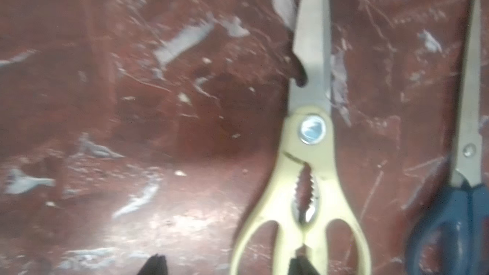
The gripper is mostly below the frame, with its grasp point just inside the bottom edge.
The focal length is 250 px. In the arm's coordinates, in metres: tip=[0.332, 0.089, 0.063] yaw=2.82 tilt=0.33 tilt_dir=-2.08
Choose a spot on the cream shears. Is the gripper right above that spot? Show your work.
Cream shears: pixel (303, 178)
Going straight down, the gripper lands at: (221, 207)
Offset right in the image ≈ 0.048 m
Offset up in the image ≈ 0.016 m
Image right, in the arm's axes = (cos(yaw), sin(yaw)) = (cos(2.82), sin(2.82)) = (-0.949, 0.316)
Image up, in the arm's axes = (-sin(yaw), cos(yaw)) = (-0.316, -0.949)
Move = offset right × image right + offset up × image up = 0.048 × (-0.949, 0.316) + 0.016 × (-0.316, -0.949) = (-0.051, 0.000) m
Target = tip + move = (0.332, 0.089) + (-0.051, 0.000) = (0.281, 0.089) m
Length of the move = √((-0.051)² + 0.000²) = 0.051 m
Lined up (within 0.02 m)? 0.051 ≥ 0.02, so no
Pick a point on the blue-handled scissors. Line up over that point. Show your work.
Blue-handled scissors: pixel (466, 215)
Going straight down, the gripper lands at: (221, 207)
Offset right in the image ≈ 0.142 m
Offset up in the image ≈ -0.003 m
Image right, in the arm's axes = (cos(yaw), sin(yaw)) = (cos(2.82), sin(2.82)) = (-0.949, 0.316)
Image up, in the arm's axes = (-sin(yaw), cos(yaw)) = (-0.316, -0.949)
Move = offset right × image right + offset up × image up = 0.142 × (-0.949, 0.316) + (-0.003) × (-0.316, -0.949) = (-0.134, 0.048) m
Target = tip + move = (0.332, 0.089) + (-0.134, 0.048) = (0.198, 0.137) m
Length of the move = √((-0.134)² + 0.048²) = 0.142 m
Lined up before moving (within 0.02 m)? 0.142 ≥ 0.02, so no
